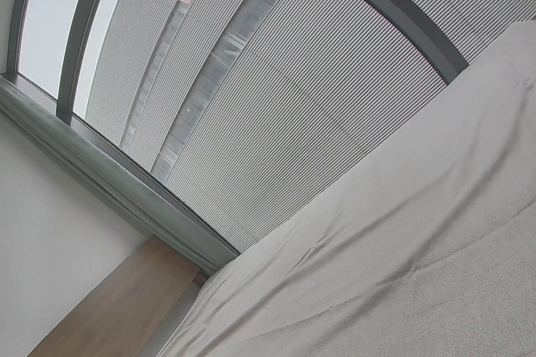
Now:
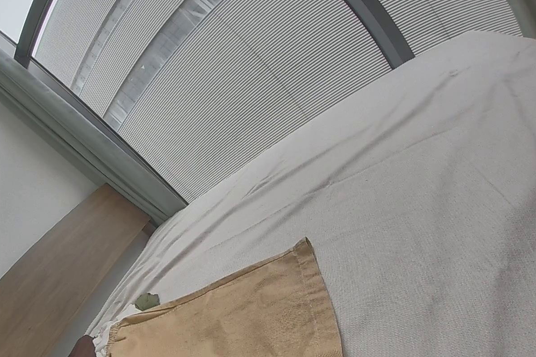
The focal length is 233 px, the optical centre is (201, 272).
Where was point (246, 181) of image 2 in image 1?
[300, 239]
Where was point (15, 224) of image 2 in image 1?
[64, 279]
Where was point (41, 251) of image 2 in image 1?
[88, 307]
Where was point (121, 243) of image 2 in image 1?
[170, 298]
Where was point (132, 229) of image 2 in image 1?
[182, 281]
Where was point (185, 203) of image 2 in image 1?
[235, 253]
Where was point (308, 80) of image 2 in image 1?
[358, 109]
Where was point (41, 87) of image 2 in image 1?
[84, 143]
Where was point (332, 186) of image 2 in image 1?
[416, 274]
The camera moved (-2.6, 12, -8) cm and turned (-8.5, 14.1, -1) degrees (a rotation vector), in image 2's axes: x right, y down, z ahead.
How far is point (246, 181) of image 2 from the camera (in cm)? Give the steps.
Match in image 1: (300, 239)
Lens distortion: too large to triangulate
Depth ~ 78.5 cm
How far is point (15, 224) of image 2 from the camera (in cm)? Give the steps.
Match in image 1: (64, 279)
Lens distortion: too large to triangulate
Depth ~ 103.3 cm
